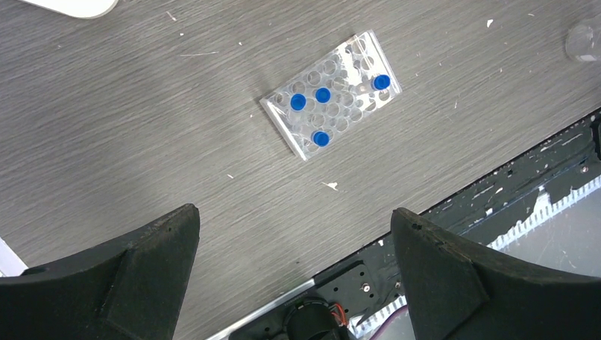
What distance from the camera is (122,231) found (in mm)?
336

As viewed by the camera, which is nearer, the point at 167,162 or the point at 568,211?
the point at 167,162

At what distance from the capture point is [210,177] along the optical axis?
0.348 m

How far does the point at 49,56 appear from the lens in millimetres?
283

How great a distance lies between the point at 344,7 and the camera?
344 millimetres

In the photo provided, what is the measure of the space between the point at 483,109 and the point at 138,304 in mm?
458

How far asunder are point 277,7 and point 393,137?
0.655ft

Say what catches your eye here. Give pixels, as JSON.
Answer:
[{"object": "clear tray", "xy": [330, 95]}]

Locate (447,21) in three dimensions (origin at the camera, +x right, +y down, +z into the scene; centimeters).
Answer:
(17.5, -17.6, 38.2)

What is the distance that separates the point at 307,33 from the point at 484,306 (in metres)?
0.321

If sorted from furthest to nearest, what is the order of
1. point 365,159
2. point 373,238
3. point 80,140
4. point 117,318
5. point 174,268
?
point 373,238, point 365,159, point 80,140, point 174,268, point 117,318

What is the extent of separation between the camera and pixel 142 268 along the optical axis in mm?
94

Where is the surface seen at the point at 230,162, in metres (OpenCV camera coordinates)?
(-0.076, -0.008, 0.350)

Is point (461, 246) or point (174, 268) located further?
point (174, 268)

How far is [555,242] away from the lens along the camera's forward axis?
1.723ft

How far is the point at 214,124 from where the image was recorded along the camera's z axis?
0.336m

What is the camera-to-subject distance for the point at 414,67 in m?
0.384

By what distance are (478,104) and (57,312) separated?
47.0 cm
